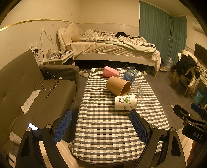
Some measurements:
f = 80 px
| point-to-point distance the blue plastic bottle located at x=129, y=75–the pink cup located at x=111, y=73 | 110 mm. |
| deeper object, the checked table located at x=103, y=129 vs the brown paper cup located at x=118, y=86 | The brown paper cup. |
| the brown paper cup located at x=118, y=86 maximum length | 112 mm. |
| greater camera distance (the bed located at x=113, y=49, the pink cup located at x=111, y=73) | The bed. |
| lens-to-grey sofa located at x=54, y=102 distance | 591 mm. |
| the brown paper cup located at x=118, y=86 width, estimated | 76 mm. |
